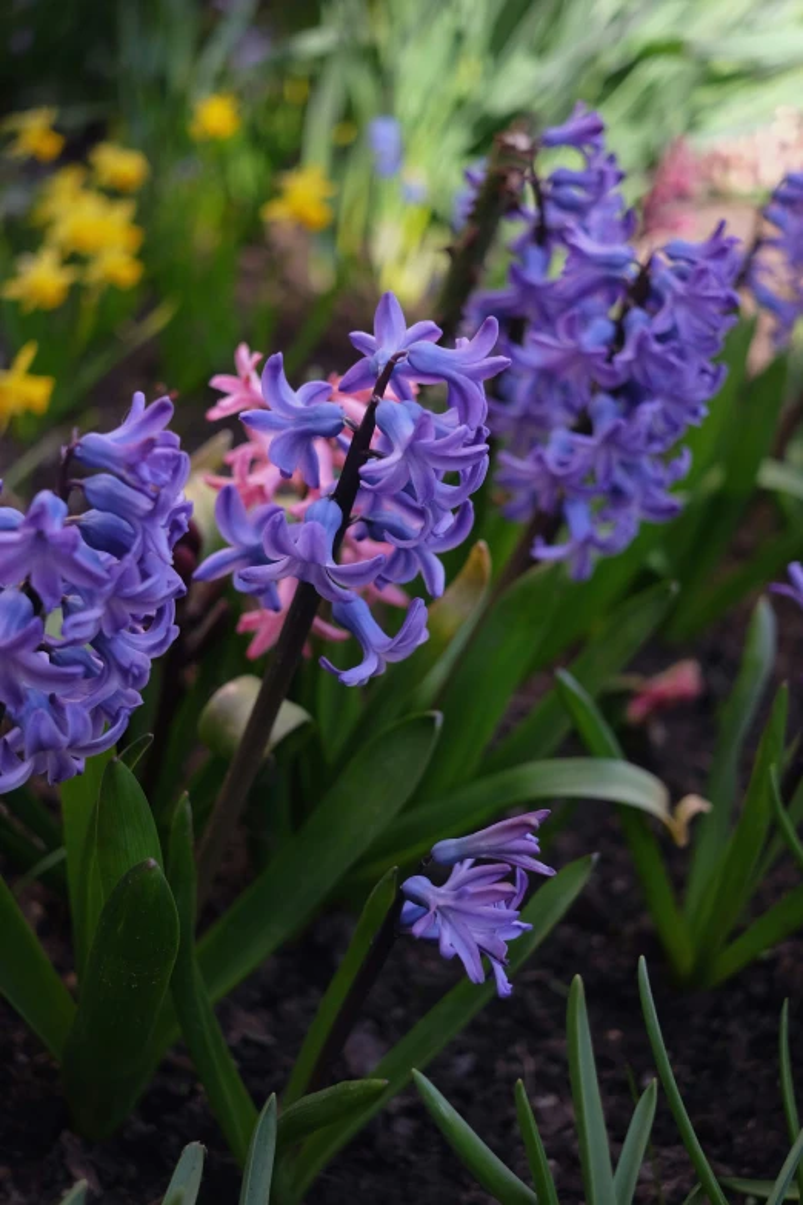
* **the purple hyacinth flower at <311, 554> length estimate:** 1.2 in.
* **further back: the purple hyacinth flower at <311, 554> or the clump of flowers at <603, 356>:** The clump of flowers.
* **farther object (the yellow flower at <96, 225> | the green leaf at <199, 1002>):** The yellow flower.
* **the flower stem at <282, 665> breadth:** 0.3 in.
* **the flower stem at <282, 665> distance to camera:** 20.2 in.
* **length of the clump of flowers at <603, 356>:** 6.1 in.
